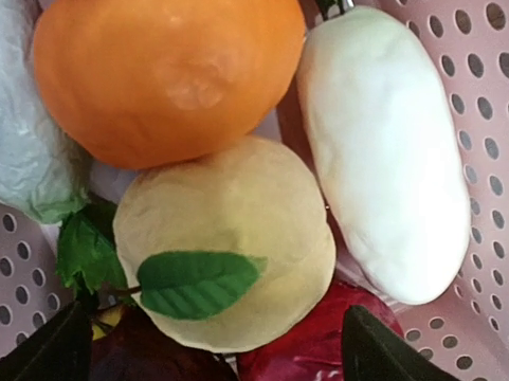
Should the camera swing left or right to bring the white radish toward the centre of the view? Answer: right
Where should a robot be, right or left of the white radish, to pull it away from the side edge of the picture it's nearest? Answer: left
